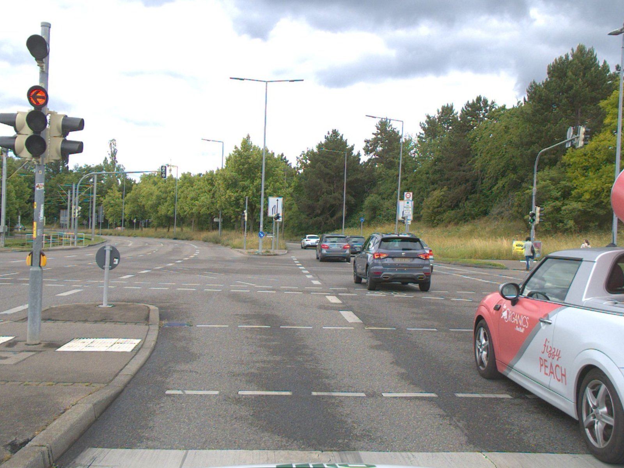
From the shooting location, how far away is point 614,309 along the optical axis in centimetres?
459

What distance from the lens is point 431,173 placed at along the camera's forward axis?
77.9m

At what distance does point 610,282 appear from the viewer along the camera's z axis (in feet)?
15.6

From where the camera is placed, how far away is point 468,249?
4142cm

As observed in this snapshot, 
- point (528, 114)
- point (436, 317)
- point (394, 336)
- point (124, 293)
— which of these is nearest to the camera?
point (394, 336)

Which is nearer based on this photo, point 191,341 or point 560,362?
point 560,362

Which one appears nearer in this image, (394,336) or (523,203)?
(394,336)

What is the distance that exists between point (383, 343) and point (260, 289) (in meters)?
8.15

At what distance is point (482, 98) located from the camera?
71.5 meters

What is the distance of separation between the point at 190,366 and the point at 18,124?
11.8ft

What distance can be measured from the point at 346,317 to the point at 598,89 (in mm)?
49570

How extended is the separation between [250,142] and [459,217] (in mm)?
24332

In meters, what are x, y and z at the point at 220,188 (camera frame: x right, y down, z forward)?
(-10.18, -4.80, 69.43)

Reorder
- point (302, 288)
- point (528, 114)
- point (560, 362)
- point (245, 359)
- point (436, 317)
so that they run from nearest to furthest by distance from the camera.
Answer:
point (560, 362) → point (245, 359) → point (436, 317) → point (302, 288) → point (528, 114)

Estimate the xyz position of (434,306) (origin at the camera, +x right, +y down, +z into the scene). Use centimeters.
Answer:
(260, 147, 1345)

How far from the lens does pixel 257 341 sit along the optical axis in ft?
28.8

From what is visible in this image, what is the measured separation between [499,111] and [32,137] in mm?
66695

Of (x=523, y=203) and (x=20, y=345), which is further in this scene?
(x=523, y=203)

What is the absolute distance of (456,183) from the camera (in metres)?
72.3

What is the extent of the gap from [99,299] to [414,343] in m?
7.37

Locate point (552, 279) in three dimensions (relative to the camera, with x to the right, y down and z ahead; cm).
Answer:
(217, 39, 574)

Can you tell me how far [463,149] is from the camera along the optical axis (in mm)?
70923

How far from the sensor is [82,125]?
7.87 meters
